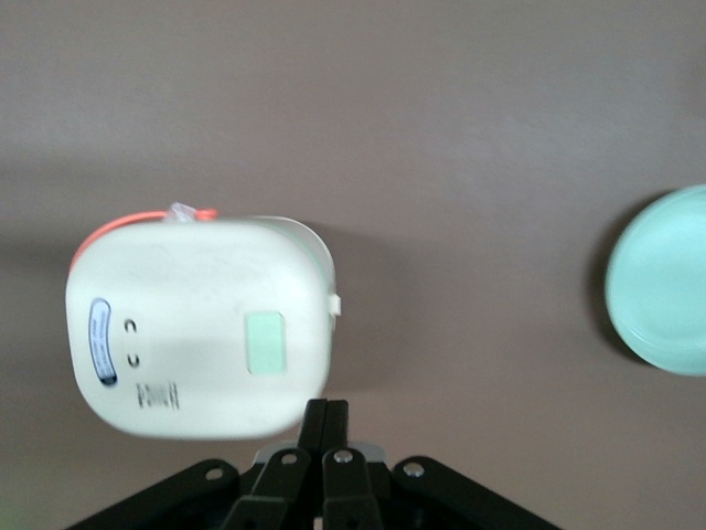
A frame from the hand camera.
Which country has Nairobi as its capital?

Nairobi is the capital of Kenya.

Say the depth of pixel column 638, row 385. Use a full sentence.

From where the picture was taken, pixel column 638, row 385 is about 479 mm away.

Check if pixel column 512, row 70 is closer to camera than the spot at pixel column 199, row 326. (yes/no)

No.

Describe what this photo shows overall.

A white object with rounded corners, a reddish strap and some small printed markings lies on a plain greyish-brown surface. A mint-green item is partly cut off at the right edge. Part of a black gripper reaches in from the bottom.

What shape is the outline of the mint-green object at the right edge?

Round, like a circle

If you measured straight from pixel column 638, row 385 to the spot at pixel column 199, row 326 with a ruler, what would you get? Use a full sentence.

A straight line from pixel column 638, row 385 to the spot at pixel column 199, row 326 would be 477 mm long.

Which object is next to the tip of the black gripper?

The white object with rounded corners is next to the gripper's tip.

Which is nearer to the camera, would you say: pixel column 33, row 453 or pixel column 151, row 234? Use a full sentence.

Comparing pixel column 33, row 453 and pixel column 151, row 234, the smaller distance from the camera belongs to pixel column 151, row 234.

